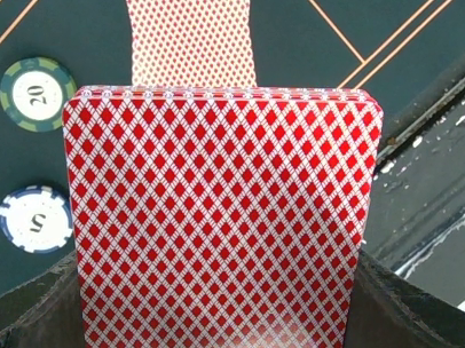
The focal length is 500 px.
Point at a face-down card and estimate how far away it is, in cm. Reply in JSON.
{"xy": [188, 12], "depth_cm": 26.7}
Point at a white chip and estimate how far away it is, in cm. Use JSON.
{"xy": [36, 219], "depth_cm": 28.5}
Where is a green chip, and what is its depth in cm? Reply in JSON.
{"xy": [37, 93], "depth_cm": 26.8}
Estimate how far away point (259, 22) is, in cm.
27.2
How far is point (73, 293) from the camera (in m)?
0.10
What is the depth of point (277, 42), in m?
0.28
